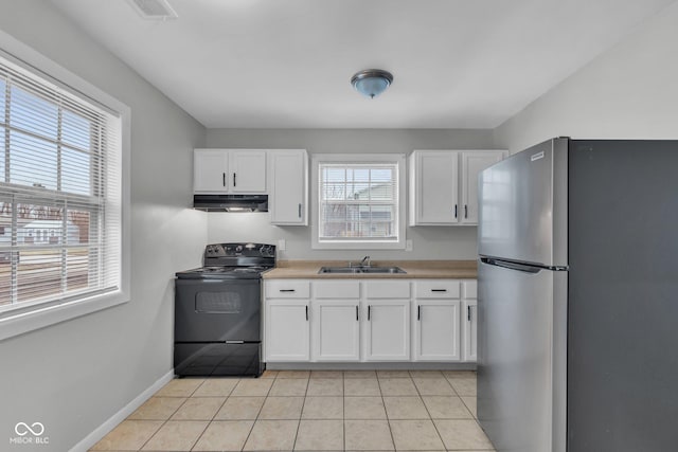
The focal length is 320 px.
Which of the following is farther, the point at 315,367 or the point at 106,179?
the point at 315,367

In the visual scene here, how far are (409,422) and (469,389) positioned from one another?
755 mm

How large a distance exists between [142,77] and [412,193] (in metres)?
2.54

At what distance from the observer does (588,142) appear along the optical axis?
1.30 m

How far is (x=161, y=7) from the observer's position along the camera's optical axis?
1.62 m

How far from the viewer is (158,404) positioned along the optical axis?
2365 millimetres

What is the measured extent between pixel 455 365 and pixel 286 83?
2.85 meters

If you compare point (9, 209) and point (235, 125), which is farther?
point (235, 125)

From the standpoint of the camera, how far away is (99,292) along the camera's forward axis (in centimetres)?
198

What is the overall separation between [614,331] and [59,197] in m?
2.73

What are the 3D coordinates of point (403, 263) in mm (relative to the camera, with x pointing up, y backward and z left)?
(-401, -3492, -694)

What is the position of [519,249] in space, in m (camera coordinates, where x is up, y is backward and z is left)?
(-0.11, -1.53, -0.86)

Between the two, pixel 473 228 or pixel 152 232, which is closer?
pixel 152 232

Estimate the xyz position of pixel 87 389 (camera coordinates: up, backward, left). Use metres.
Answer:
(-0.94, -1.85, 1.44)

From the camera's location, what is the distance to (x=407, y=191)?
139 inches

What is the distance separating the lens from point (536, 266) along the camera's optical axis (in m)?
1.43

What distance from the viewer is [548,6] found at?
5.35 feet

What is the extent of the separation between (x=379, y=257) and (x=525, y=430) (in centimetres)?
214

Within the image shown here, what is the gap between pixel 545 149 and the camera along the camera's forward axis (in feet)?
4.46

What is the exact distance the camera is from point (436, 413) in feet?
7.43

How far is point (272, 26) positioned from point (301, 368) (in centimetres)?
268

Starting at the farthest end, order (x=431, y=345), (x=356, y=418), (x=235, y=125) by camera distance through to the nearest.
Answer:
(x=235, y=125) > (x=431, y=345) > (x=356, y=418)

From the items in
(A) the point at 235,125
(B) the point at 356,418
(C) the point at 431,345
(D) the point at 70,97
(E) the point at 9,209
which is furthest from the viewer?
(A) the point at 235,125
